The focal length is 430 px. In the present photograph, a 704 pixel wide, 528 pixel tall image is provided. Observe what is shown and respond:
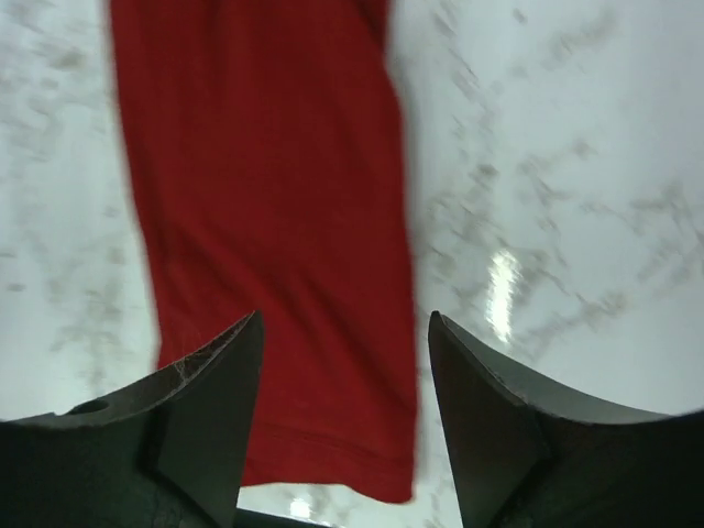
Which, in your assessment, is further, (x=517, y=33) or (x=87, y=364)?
(x=87, y=364)

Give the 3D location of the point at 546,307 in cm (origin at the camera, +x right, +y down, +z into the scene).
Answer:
(10.7, 2.3, 23.4)

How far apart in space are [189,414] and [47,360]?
0.31m

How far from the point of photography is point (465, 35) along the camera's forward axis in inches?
9.04

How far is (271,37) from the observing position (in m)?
0.24

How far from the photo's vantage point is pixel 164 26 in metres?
0.26

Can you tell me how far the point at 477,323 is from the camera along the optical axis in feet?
0.80

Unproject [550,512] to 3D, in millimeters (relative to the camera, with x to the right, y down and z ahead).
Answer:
(30, 37, 65)

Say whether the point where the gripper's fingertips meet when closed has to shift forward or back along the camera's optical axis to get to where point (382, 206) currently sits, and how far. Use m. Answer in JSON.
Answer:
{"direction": "forward", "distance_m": 0.090}

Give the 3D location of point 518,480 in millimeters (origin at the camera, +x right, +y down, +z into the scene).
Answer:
(28, 35, 70)

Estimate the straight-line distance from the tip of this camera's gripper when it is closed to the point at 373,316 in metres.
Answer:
0.10

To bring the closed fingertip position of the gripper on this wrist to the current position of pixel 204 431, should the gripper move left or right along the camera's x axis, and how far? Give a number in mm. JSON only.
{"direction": "left", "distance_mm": 28}

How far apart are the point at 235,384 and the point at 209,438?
0.02 meters

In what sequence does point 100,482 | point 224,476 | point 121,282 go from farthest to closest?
point 121,282 → point 224,476 → point 100,482

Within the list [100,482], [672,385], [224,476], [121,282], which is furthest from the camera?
[121,282]

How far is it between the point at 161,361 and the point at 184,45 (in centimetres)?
19.6

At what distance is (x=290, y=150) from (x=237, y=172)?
3.6 cm

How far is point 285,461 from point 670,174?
27.0 centimetres

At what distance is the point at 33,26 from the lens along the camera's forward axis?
0.29 meters

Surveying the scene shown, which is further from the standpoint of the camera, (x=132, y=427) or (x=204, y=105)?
(x=204, y=105)

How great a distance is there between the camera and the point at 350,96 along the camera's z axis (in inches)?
9.29

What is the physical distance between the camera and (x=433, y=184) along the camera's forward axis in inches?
9.50

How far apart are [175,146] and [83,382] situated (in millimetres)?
188

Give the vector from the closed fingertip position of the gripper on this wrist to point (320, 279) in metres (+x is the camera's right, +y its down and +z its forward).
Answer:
(-0.015, -0.012, 0.102)

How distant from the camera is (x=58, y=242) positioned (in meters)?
0.30

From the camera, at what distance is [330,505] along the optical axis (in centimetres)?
27.6

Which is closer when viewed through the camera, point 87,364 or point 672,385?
point 672,385
